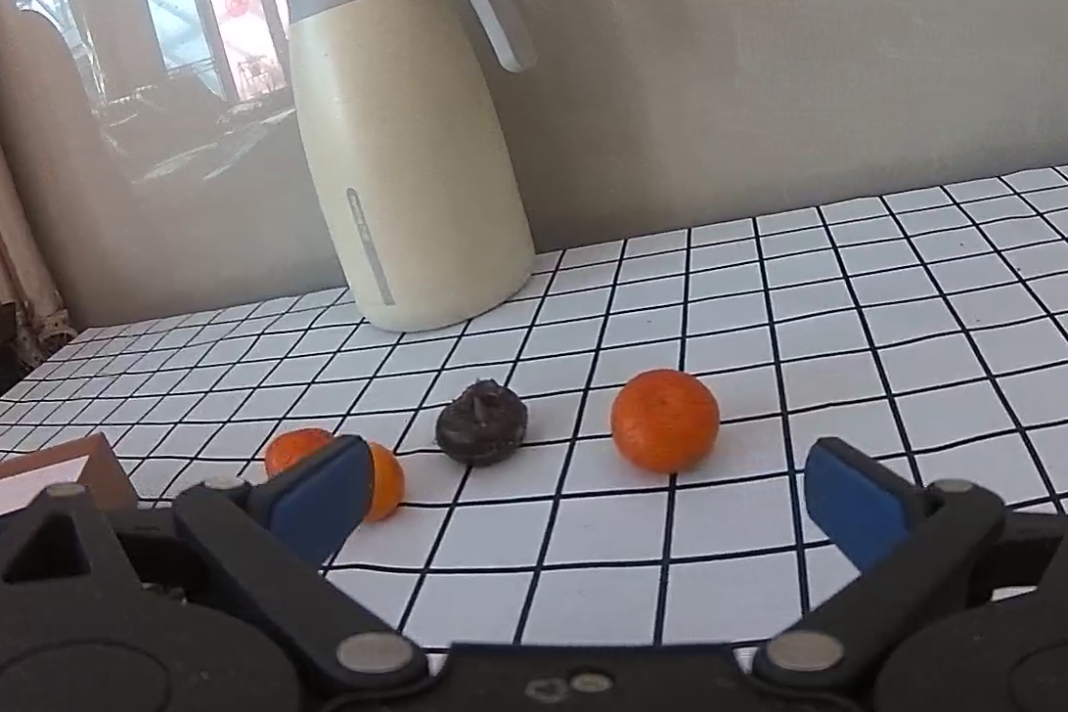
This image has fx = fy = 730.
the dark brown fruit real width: 4.1 cm
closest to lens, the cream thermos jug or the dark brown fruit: the dark brown fruit
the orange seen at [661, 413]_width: 4.3 cm
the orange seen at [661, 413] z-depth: 27.8 cm
